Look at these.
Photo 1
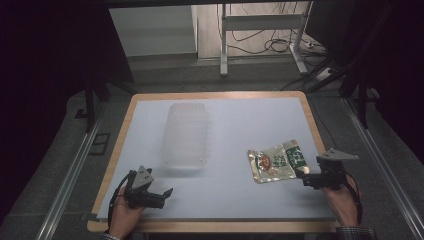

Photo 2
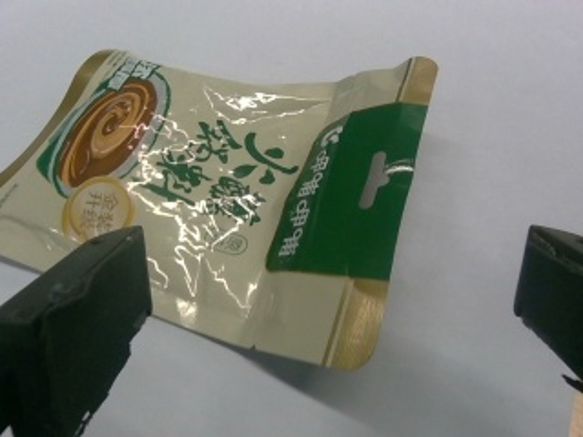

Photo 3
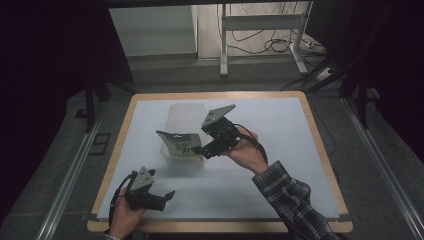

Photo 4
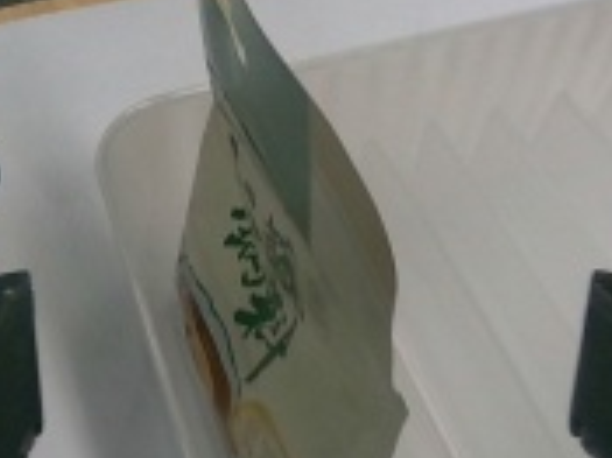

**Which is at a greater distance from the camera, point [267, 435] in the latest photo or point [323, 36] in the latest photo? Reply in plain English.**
Depth comparison of point [267, 435] in the latest photo and point [323, 36] in the latest photo: the farther is point [323, 36] in the latest photo.

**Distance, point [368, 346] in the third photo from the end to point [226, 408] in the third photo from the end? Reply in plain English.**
The Euclidean distance from point [368, 346] in the third photo from the end to point [226, 408] in the third photo from the end measures 2.2 inches.

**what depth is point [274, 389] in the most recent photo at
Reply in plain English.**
The image puts point [274, 389] in the most recent photo at a depth of 7.2 inches.

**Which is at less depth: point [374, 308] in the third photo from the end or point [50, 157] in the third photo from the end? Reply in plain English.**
Comparing point [374, 308] in the third photo from the end and point [50, 157] in the third photo from the end, the smaller distance from the camera belongs to point [374, 308] in the third photo from the end.

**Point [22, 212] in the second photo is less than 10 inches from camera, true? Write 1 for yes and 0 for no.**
1

